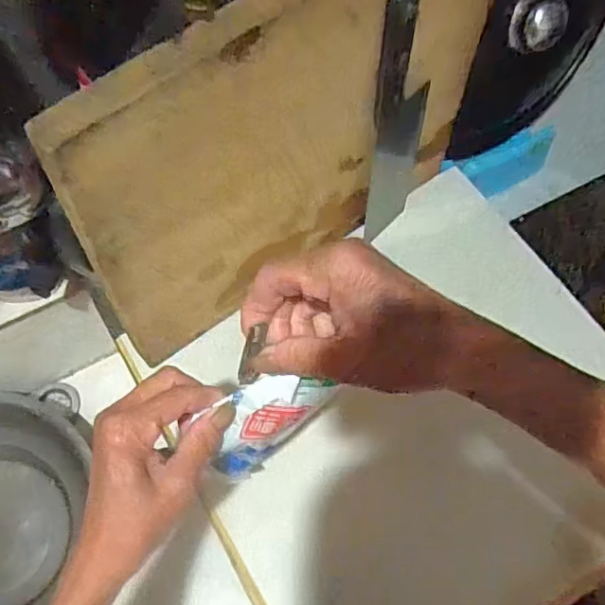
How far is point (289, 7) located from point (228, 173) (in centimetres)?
13.1

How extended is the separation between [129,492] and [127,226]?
0.236m

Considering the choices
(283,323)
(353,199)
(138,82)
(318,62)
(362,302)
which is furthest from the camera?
(353,199)

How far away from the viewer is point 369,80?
0.549 m

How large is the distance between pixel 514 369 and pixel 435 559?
1.206 ft

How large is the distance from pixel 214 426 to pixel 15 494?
610 millimetres

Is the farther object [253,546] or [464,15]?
[464,15]

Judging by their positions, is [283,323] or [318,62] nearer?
[283,323]

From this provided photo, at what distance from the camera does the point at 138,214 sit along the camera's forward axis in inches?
18.01

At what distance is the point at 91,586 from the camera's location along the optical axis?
11.30 inches

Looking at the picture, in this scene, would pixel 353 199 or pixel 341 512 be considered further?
pixel 353 199

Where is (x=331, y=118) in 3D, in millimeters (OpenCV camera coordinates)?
(22, -164, 556)

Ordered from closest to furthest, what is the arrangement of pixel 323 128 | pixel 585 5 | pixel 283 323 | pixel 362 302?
pixel 362 302
pixel 283 323
pixel 323 128
pixel 585 5

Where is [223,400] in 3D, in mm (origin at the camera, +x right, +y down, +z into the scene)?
(-50, 61, 342)

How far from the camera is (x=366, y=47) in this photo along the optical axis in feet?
1.704

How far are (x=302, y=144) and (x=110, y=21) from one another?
207 millimetres

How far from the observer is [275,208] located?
59.4 centimetres

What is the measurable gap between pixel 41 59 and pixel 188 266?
0.734 ft

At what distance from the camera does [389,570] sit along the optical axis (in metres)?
0.554

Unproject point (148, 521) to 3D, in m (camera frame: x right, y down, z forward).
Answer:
(-0.087, 0.123, 0.299)

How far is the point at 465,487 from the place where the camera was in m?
0.591

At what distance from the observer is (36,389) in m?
0.793

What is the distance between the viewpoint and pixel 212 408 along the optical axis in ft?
1.111
